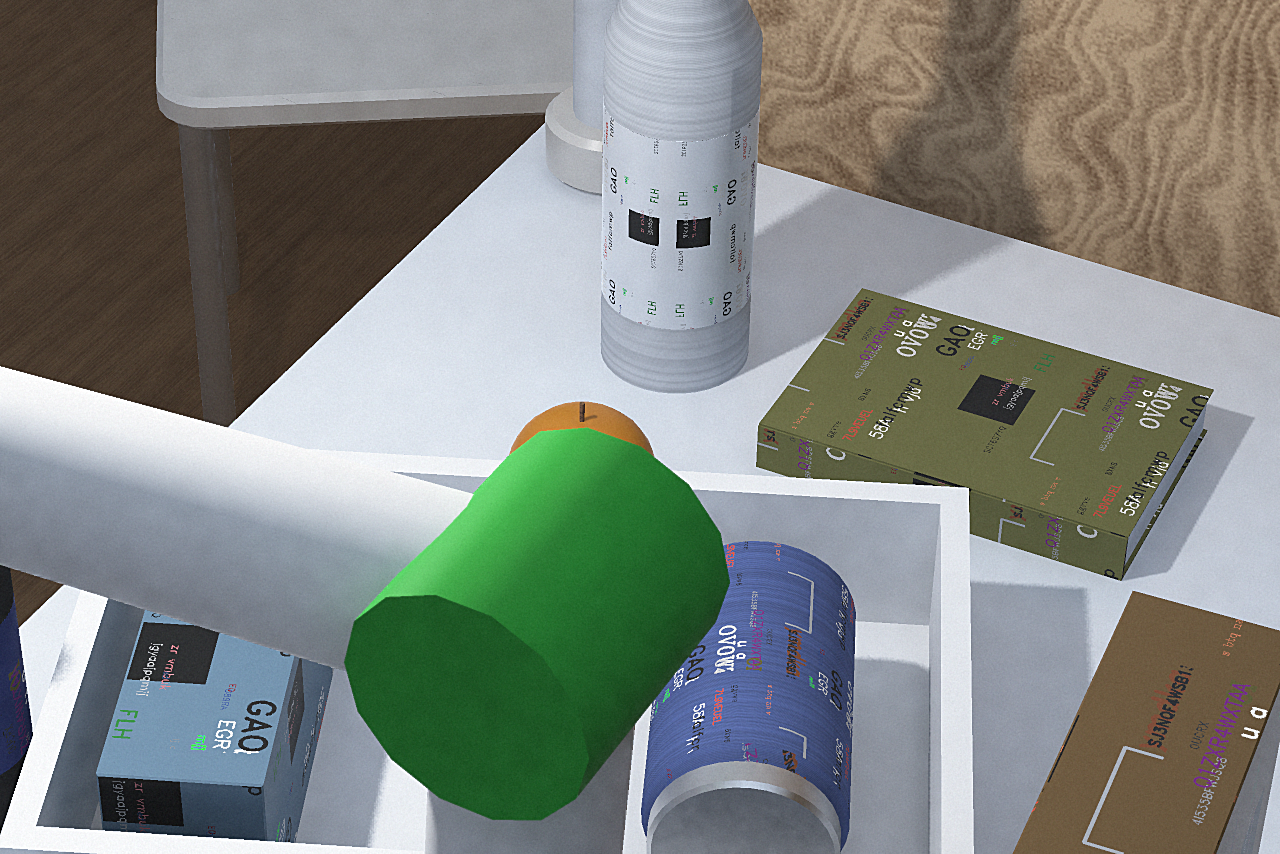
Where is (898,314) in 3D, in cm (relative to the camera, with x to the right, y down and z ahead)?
(13.1, -5.7, 160.6)

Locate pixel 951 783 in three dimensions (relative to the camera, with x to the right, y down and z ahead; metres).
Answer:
(0.125, 0.143, 1.268)

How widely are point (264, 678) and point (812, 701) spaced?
0.736ft

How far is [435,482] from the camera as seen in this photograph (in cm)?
142.2

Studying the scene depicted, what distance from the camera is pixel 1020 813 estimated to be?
4.465 ft

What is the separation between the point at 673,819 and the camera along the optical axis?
1.266 metres

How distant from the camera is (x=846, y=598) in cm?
137.0

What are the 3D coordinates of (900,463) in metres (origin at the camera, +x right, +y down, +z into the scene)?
(0.124, 0.017, 1.510)

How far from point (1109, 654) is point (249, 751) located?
351mm

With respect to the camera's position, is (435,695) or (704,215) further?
(704,215)

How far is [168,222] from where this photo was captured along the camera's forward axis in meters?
3.192

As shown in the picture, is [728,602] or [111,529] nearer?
[111,529]

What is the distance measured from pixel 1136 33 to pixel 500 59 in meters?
1.001

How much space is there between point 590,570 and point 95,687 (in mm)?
773

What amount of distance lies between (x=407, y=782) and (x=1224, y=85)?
1.922 ft

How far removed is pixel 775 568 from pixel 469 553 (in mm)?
762

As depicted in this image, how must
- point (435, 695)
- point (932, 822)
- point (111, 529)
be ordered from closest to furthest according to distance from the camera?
1. point (435, 695)
2. point (111, 529)
3. point (932, 822)

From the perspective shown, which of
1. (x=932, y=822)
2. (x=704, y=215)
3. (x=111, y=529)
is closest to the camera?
(x=111, y=529)

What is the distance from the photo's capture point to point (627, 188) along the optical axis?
1530 mm

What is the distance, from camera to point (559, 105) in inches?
68.62

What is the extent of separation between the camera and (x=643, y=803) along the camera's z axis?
4.229 ft

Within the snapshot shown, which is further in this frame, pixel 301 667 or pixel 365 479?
pixel 301 667

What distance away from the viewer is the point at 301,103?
8.269 feet
